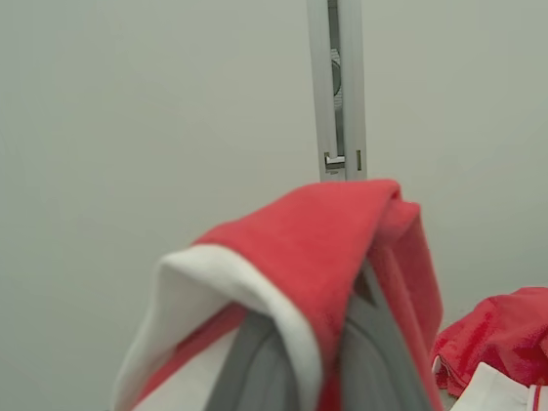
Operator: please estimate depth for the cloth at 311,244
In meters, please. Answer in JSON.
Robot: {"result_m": 0.09}
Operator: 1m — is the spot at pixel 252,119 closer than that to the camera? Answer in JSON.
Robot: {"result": true}
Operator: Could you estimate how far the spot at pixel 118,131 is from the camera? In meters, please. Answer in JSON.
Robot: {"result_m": 0.75}
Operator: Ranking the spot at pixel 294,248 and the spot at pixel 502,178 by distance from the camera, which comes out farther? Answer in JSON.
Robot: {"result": "spot at pixel 502,178"}
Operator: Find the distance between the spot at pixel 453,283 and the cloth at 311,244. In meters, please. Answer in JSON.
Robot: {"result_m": 0.85}
